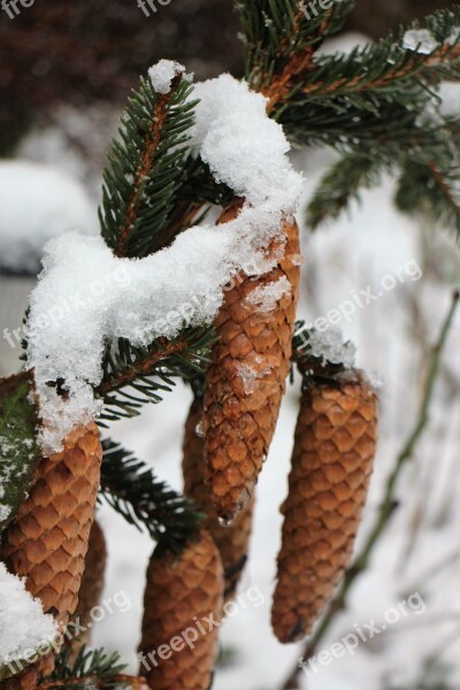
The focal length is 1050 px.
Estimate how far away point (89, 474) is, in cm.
39.3
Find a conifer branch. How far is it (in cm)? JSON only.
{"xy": [147, 168], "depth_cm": 43.4}
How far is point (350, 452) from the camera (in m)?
0.47
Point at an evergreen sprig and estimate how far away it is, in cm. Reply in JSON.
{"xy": [150, 370], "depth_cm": 42.2}
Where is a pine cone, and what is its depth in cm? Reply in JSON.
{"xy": [247, 377], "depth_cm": 41.1}
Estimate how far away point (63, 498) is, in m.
0.39
